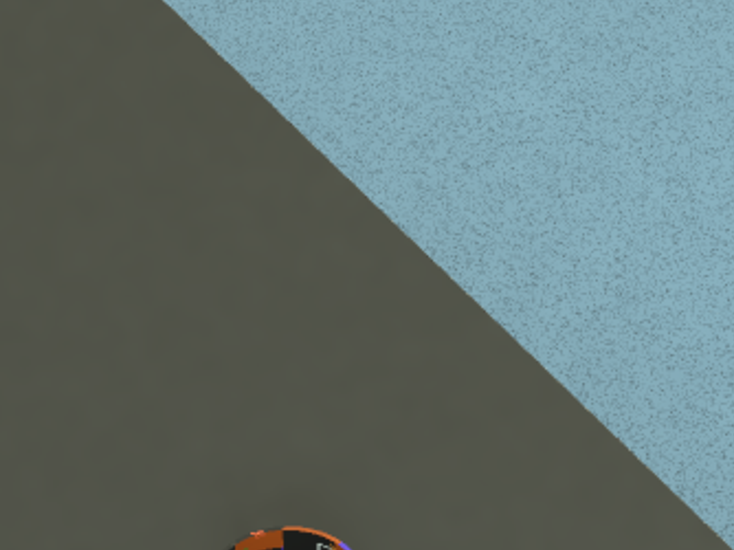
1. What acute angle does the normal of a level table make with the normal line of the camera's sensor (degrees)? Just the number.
55
